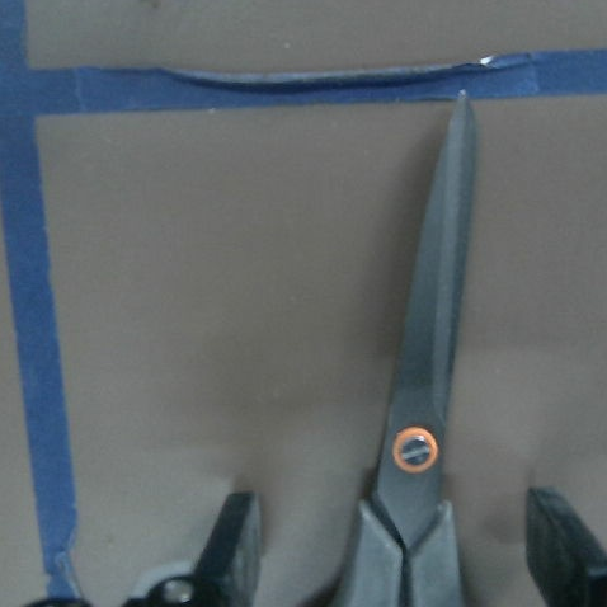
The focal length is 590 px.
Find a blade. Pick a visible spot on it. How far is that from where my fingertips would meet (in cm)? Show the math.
Where the fingertips would meet: pixel (390, 514), depth ≈ 16.0 cm
Blade: pixel (408, 495), depth ≈ 14.2 cm
Forward = object depth − fingertip depth = 14.2 − 16.0 = -1.8 cm
Right of the fingertips ≈ 0.3 cm
Down from the fingertips ≈ -1.1 cm
Straight-line distance = √(forward² + right² + down²) = √((-1.8)² + 0.3² + (-1.1)²) = 2.1 cm
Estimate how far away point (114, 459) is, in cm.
14.6
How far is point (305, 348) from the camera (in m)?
0.145
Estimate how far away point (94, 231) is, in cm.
13.8
